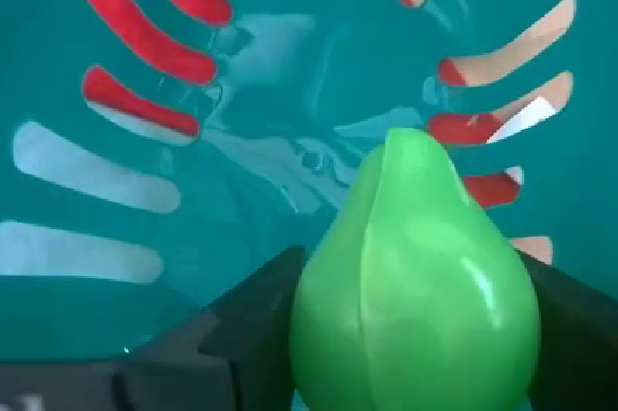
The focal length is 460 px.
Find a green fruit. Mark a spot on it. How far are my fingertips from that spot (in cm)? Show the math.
Where the fingertips would meet: at (399, 281), depth ~ 10.9 cm
Green fruit: at (417, 323), depth ~ 6.8 cm
Forward = object depth - fingertip depth = 6.8 - 10.9 = -4.1 cm
Right of the fingertips ~ -0.1 cm
Down from the fingertips ~ -0.1 cm
Total distance = sqrt(forward**2 + right**2 + down**2) = sqrt((-4.1)**2 + (-0.1)**2 + (-0.1)**2) = 4.1 cm
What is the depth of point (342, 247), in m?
0.077
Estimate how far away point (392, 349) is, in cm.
6.8
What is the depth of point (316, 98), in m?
0.188
